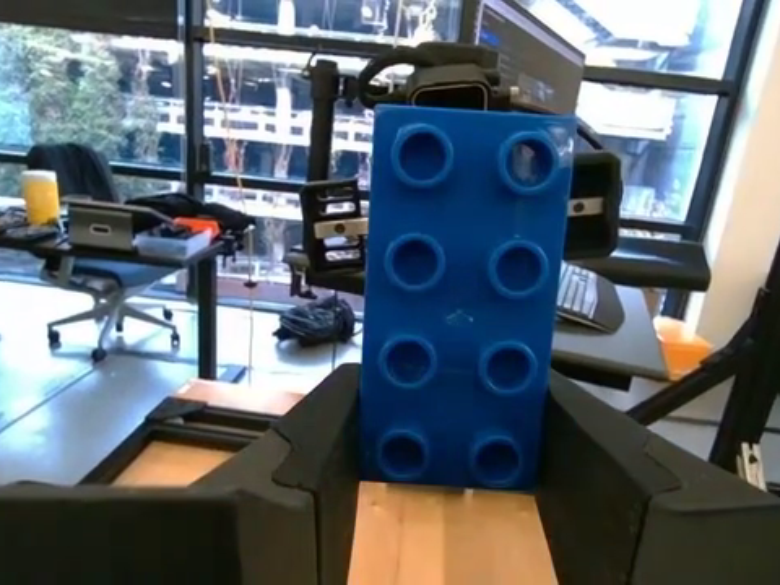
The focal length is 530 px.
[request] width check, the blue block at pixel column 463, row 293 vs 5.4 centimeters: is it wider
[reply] no
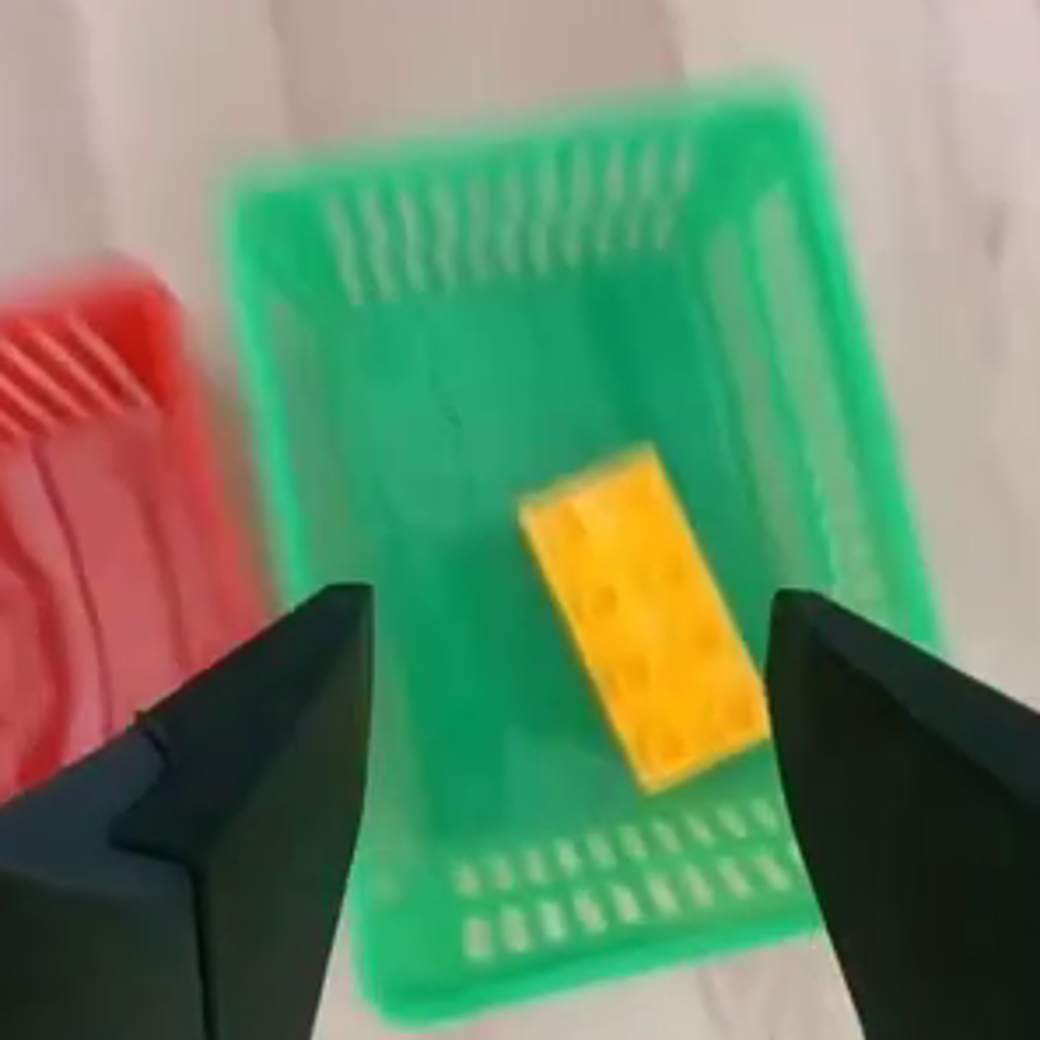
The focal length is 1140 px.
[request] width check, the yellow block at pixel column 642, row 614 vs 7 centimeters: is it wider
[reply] no
